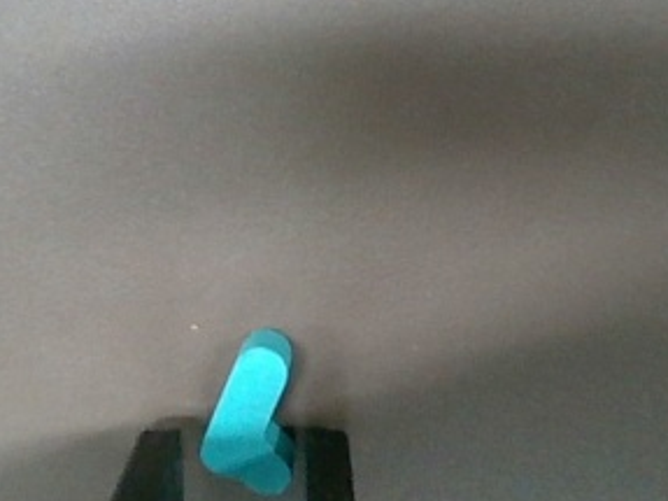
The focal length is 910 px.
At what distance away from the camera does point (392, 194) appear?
0.495 feet

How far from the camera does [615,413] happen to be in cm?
16.2

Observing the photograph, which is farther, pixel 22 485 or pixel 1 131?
pixel 22 485

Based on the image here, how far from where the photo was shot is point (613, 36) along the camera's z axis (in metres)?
0.141

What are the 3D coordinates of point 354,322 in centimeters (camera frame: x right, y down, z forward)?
(0.3, 1.2, 15.8)

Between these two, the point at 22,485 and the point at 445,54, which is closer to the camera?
the point at 445,54

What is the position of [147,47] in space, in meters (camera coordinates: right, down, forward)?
(-0.031, -0.033, 0.145)

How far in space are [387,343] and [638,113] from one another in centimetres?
5.7

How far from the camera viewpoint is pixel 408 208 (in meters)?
0.151

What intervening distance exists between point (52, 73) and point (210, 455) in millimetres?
69

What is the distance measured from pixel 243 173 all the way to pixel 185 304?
0.085ft

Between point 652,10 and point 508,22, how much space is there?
2.2 cm

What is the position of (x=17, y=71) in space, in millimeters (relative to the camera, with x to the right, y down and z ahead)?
(-53, -30, 147)

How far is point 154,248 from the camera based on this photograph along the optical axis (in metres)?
0.156

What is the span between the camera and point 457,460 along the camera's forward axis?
166mm

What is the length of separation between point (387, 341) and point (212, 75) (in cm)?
5.4

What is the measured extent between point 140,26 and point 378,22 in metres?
0.039

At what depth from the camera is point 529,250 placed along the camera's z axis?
0.501 ft

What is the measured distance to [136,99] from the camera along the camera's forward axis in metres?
0.147

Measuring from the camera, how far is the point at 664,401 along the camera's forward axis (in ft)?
0.526
